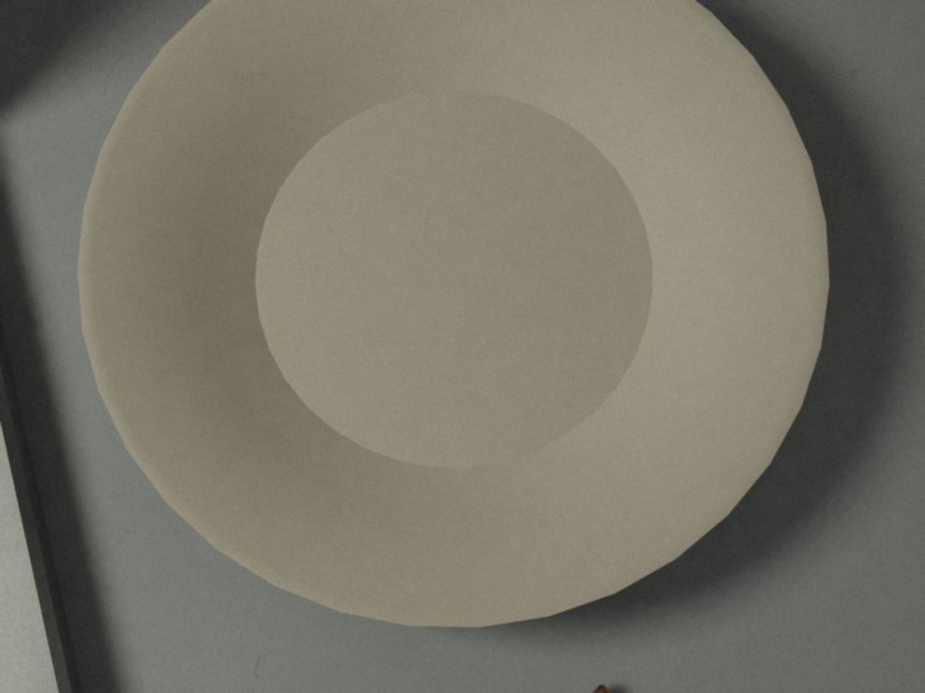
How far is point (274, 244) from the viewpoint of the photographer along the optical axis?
29.6cm

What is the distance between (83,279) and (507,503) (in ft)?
0.335

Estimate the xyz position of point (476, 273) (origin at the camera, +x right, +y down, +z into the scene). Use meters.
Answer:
(0.003, -0.017, 0.294)

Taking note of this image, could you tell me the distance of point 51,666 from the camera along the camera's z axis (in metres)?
0.263

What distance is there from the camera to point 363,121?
30.4 centimetres

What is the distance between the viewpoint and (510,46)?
0.994ft

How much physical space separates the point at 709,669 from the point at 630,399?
0.060 m

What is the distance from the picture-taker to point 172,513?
284 mm

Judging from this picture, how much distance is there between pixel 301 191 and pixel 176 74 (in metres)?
0.038

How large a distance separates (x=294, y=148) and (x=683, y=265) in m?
0.094

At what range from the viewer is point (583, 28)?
0.982 feet

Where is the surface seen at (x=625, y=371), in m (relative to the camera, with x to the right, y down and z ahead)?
(0.036, 0.006, 0.288)

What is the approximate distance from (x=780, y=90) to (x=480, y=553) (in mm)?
134

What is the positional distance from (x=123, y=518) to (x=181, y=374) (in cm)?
3.5

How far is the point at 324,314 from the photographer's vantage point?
0.956ft

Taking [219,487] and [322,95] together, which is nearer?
[219,487]

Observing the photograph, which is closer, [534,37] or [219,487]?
[219,487]

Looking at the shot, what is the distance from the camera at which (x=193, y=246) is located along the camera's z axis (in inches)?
11.36

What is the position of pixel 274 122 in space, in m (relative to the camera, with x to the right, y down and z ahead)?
(-0.044, -0.052, 0.299)

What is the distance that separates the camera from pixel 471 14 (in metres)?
0.302
